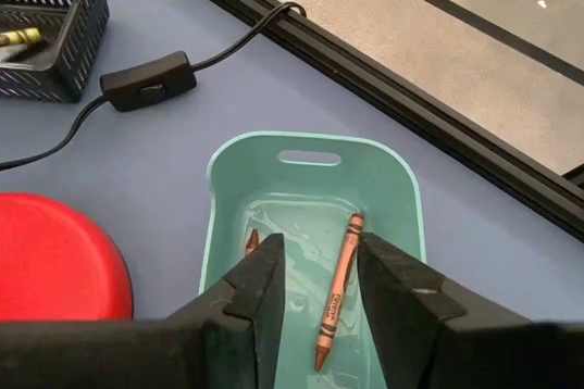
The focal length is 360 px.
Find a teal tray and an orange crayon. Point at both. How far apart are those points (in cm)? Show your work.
Teal tray: pixel (392, 179), depth ≈ 18.6 cm
Orange crayon: pixel (336, 289), depth ≈ 20.3 cm
Offset in the image plane ≈ 6.8 cm
Depth offset = 20.3 − 18.6 = 1.7 cm
Distance = √(offset in the image plane² + depth offset²) = √(6.8² + 1.7²) = 7.0 cm
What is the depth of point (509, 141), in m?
1.201
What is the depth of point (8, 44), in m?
0.263
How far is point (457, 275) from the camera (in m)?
0.218
